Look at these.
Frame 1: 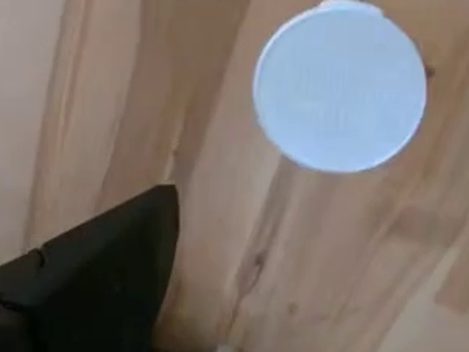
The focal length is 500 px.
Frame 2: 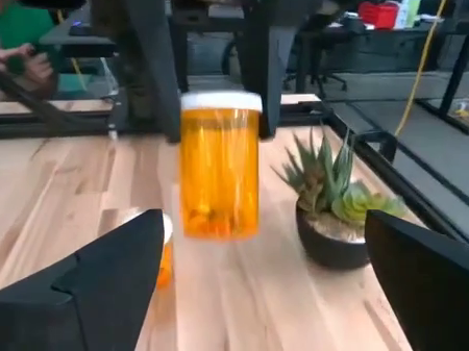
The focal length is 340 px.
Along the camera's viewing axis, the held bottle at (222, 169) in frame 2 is 16 cm out.
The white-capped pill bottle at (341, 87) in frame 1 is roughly 4 cm across.
